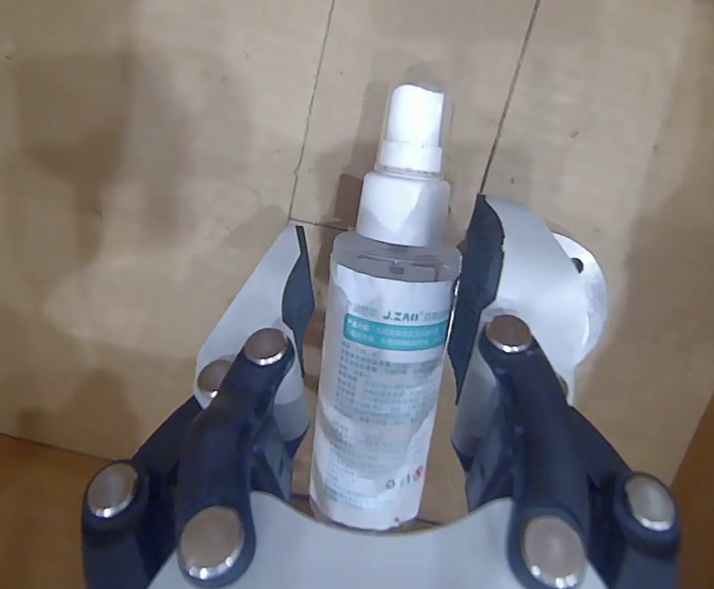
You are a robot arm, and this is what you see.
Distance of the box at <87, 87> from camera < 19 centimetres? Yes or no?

yes

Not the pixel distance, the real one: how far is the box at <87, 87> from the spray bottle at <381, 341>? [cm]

12.1

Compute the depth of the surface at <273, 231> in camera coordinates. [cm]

15.2

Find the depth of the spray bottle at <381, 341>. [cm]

11.6

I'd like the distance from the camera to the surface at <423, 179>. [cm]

11.5

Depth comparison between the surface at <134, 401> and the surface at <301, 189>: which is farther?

surface at <134, 401>

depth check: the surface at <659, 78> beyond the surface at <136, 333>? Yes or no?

no

